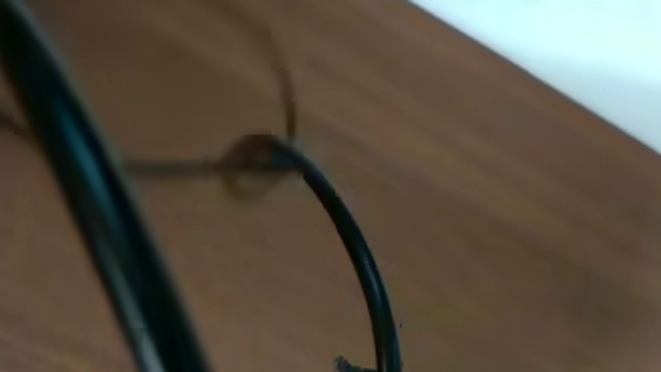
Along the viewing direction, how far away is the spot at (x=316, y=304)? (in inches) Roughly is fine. Maybe 20 inches.
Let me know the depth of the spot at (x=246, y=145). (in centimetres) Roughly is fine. Close to 53 centimetres.
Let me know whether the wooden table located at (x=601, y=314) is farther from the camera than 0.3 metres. yes
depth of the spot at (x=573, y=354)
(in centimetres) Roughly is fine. Approximately 55 centimetres.
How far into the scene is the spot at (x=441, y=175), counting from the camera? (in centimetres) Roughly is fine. It's about 57 centimetres away.
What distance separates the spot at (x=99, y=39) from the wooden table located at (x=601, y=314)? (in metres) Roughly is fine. About 0.48 metres apart.
